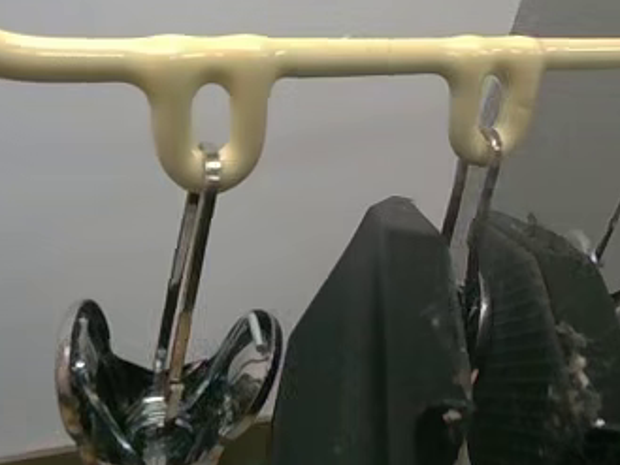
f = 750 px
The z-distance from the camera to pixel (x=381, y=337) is three inches.
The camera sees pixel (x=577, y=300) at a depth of three inches.
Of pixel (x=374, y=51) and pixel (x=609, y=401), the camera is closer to pixel (x=609, y=401).
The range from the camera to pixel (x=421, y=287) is three inches.
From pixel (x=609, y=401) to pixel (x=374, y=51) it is two inches.
